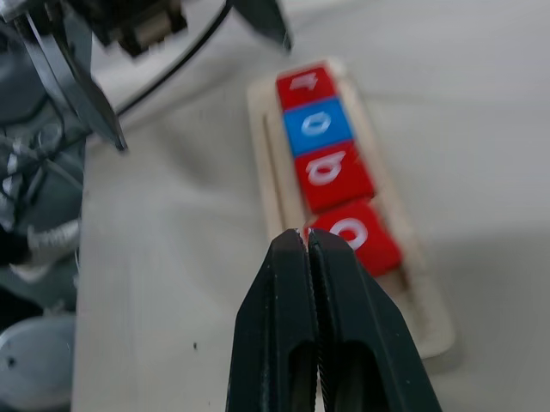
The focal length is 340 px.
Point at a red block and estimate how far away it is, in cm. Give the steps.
Location: (354, 221)
Endpoints: (332, 210), (376, 275)
Size in the image = √((376 - 332)² + (275 - 210)²) = 78 px
True size ≈ 3.2 cm
Depth = focal length × true size / size in the image = 340 × 3.2 / 78 = 13.9 cm
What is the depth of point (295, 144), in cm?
16.9
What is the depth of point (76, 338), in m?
0.177
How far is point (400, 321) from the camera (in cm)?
6.5
